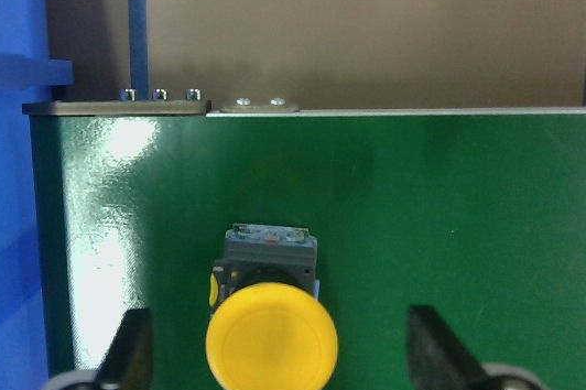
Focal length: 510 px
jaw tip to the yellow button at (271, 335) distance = 0.2 in
